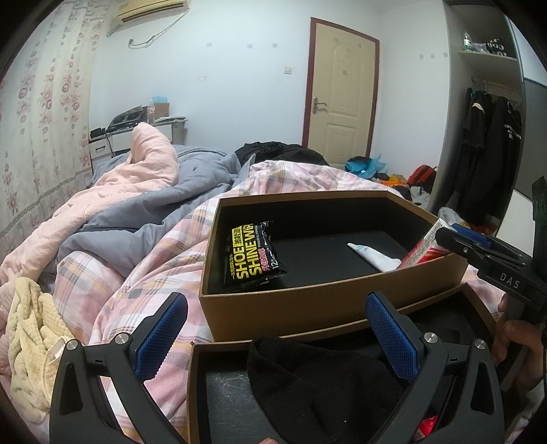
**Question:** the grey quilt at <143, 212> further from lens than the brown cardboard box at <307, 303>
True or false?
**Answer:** true

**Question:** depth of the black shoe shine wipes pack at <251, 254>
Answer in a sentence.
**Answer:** From where the picture was taken, the black shoe shine wipes pack at <251, 254> is about 23.6 centimetres away.

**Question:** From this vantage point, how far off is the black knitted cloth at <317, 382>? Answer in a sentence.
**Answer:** The distance from the camera to the black knitted cloth at <317, 382> is 11.4 centimetres.

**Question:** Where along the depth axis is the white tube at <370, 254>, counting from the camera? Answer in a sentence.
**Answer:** Relative to the camera, the white tube at <370, 254> sits at a depth of 26.3 centimetres.

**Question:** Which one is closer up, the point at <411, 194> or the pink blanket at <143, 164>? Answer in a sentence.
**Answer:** Between the pink blanket at <143, 164> and the point at <411, 194>, the nearer to the camera turns out to be the pink blanket at <143, 164>.

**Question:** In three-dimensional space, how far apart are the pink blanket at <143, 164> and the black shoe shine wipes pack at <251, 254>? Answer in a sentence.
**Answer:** The straight-line distance between the pink blanket at <143, 164> and the black shoe shine wipes pack at <251, 254> is 33.3 centimetres.

